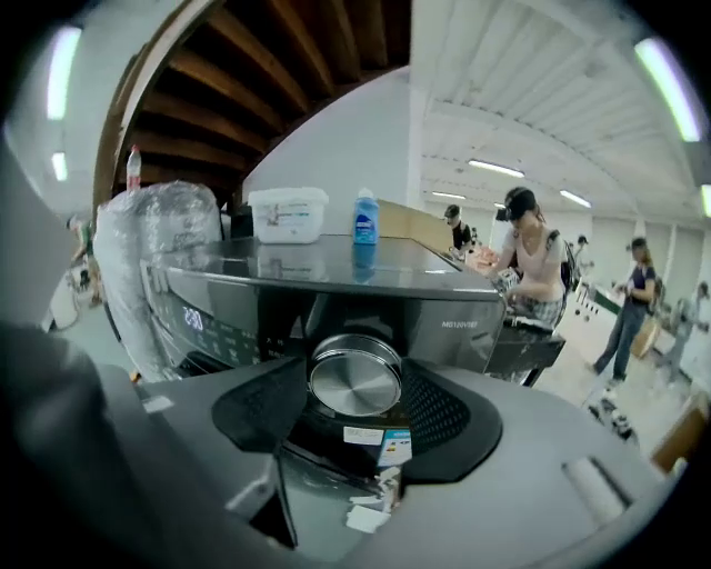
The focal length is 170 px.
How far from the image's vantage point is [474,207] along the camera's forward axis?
493.7cm

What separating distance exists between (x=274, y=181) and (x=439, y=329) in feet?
6.237

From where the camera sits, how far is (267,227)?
31.6cm

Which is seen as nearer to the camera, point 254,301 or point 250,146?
point 254,301

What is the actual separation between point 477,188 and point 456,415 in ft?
20.390

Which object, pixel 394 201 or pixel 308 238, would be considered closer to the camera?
pixel 308 238

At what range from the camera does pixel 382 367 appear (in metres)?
0.104

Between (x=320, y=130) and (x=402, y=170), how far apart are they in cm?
85.6

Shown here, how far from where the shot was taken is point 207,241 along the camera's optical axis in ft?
1.974

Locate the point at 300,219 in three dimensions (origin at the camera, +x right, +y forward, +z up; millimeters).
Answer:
(-108, 306, 116)

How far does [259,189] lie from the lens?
1.503 m

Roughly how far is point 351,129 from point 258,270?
173.5cm

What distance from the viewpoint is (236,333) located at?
12.5 centimetres

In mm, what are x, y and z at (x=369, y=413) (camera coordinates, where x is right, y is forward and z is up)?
(9, 96, -91)

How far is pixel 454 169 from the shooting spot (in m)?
3.423

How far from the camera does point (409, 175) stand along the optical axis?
131.3 centimetres

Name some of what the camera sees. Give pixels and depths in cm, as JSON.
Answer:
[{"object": "round brushed-metal dial", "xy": [356, 377], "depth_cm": 9.9}]

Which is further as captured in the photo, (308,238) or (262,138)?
(262,138)
